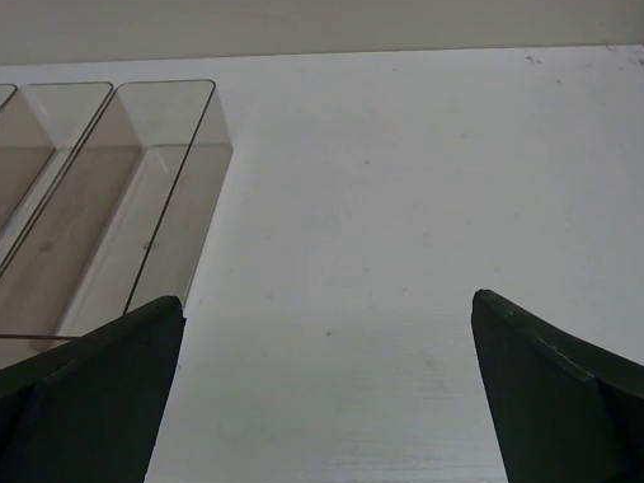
Looking at the spot at (203, 389) and the spot at (422, 198), what sits nearer the lens is the spot at (203, 389).
Of the spot at (100, 343) and the spot at (642, 333), the one nearer the lens is the spot at (100, 343).
Subtracting the depth of the spot at (207, 435) from that of the spot at (309, 112) gives 18.1 cm.
The spot at (114, 431) has a depth from the camera of 10.8 cm.
